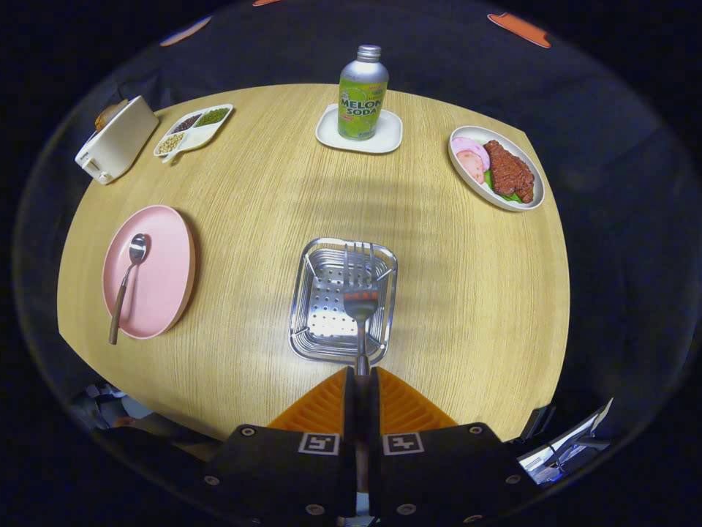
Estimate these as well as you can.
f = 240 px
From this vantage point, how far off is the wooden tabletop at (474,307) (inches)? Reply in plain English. Along the camera's viewing axis, the wooden tabletop at (474,307) is 11 in out.
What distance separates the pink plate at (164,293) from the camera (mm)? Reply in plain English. The pink plate at (164,293) sits 255 mm from the camera.
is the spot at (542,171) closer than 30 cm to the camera No.
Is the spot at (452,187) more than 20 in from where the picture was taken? No.
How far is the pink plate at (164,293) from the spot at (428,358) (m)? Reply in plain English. The spot at (428,358) lies at a distance from the pink plate at (164,293) of about 0.36 m.
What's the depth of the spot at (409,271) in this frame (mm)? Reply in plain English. From where the picture was taken, the spot at (409,271) is about 284 mm away.
